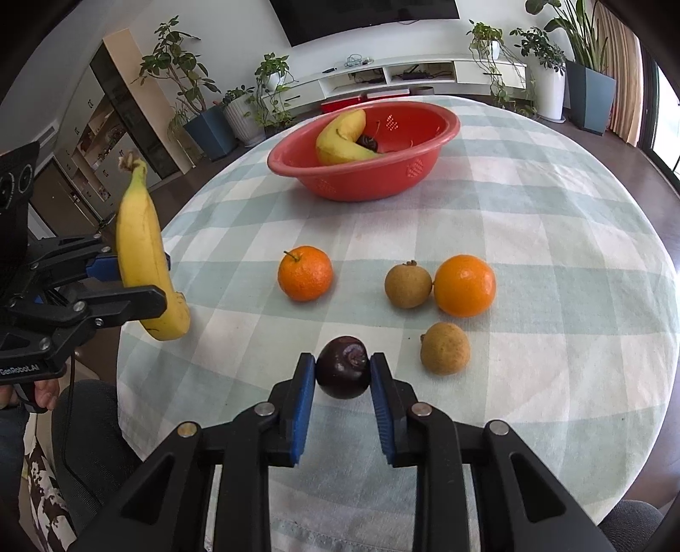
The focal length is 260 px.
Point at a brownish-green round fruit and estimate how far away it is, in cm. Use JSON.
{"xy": [407, 283], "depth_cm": 14.5}
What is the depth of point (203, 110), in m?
1.794
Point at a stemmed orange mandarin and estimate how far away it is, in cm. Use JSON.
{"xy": [305, 273], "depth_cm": 16.7}
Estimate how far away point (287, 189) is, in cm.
29.2
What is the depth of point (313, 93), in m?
1.544
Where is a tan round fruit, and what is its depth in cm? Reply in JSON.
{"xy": [444, 347], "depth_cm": 11.7}
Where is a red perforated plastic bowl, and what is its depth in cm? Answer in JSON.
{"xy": [425, 169], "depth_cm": 20.4}
